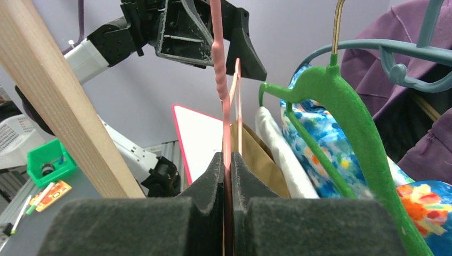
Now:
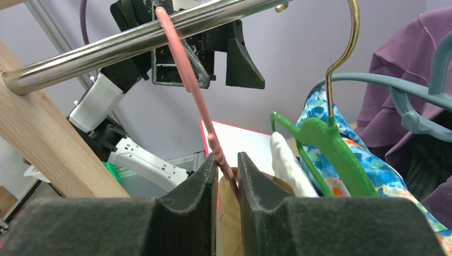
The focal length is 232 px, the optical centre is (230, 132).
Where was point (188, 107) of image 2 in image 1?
[161, 93]
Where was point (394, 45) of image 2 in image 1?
[368, 34]
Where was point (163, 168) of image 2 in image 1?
[132, 151]
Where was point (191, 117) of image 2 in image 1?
[162, 104]
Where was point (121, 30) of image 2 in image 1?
out of view
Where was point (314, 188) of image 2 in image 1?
[293, 158]
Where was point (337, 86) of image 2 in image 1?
hidden
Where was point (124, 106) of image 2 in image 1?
[89, 86]
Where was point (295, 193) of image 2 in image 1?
[274, 163]
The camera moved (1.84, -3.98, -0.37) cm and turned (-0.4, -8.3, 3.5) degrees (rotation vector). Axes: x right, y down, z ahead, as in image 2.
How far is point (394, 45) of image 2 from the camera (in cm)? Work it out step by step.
In image 1: (368, 34)
Lens distortion: small
Corrected for the turn = (368, 34) rotated by (0.4, 8.3, -3.5) degrees = (411, 11)
Parallax in y = 11 - 45 = -34 px
Pixels from centre = 11 - 132 = -121 px
Depth = (focal length · move down - pixels from centre · move ahead) / parallax = (232 · (-3.98) - (-121) · (-0.37)) / (-34) = (-923.36 - 44.77) / (-34) = -968.13 / (-34) = 28.5 cm
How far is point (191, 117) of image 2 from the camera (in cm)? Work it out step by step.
In image 1: (162, 104)
Lens distortion: small
Corrected for the turn = (162, 104) rotated by (0.4, 8.3, -3.5) degrees = (196, 106)
Parallax in y = 106 - 117 = -11 px
Pixels from centre = 106 - 132 = -26 px
Depth = (focal length · move down - pixels from centre · move ahead) / parallax = (232 · (-3.98) - (-26) · (-0.37)) / (-11) = (-923.36 - 9.62) / (-11) = -932.98 / (-11) = 84.8 cm
